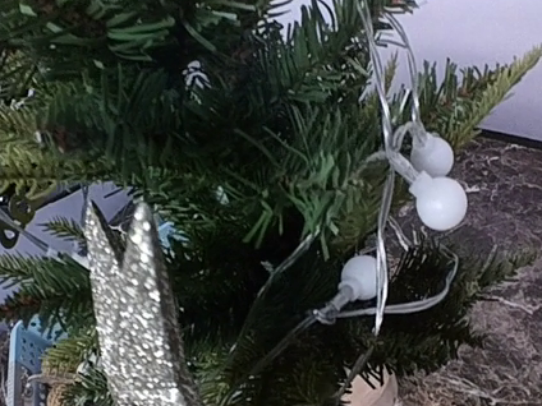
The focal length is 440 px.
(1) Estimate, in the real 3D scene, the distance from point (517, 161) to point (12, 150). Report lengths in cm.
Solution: Straight line: 50.1 cm.
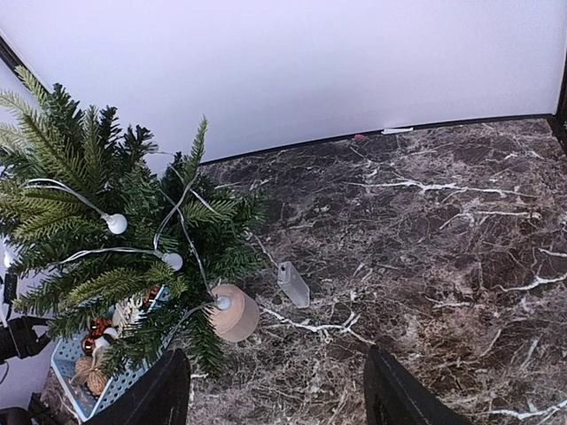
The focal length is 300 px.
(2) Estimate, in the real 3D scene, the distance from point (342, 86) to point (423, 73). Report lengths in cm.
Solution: Straight line: 15.5 cm.
